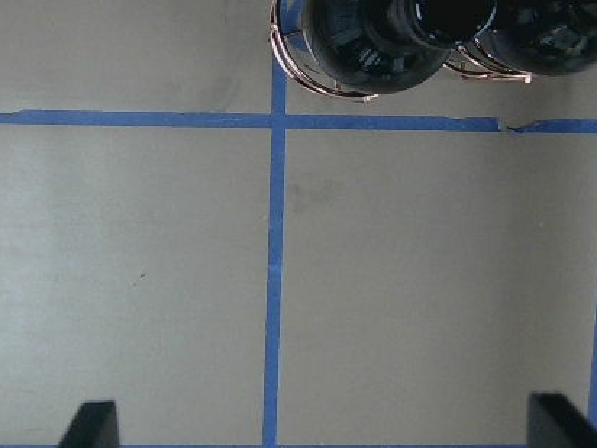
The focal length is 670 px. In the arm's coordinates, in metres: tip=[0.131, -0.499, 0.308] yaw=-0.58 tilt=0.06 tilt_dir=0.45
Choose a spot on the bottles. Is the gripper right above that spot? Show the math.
Bottles: at (381, 21)
Going straight down, the gripper lands at: (274, 227)
Gap right in the image ≈ 0.036 m
Gap up in the image ≈ 0.109 m
Image right, in the arm's axes = (cos(yaw), sin(yaw)) = (cos(-0.58), sin(-0.58)) = (0.836, -0.548)
Image up, in the arm's axes = (-sin(yaw), cos(yaw)) = (0.548, 0.836)
Move = gap right × image right + gap up × image up = 0.036 × (0.836, -0.548) + 0.109 × (0.548, 0.836) = (0.090, 0.071) m
New position = tip + move = (0.131, -0.499) + (0.090, 0.071) = (0.221, -0.428) m
Length of the move = √(0.090² + 0.071²) = 0.115 m
Lined up (within 0.02 m)? 0.115 ≥ 0.02, so no
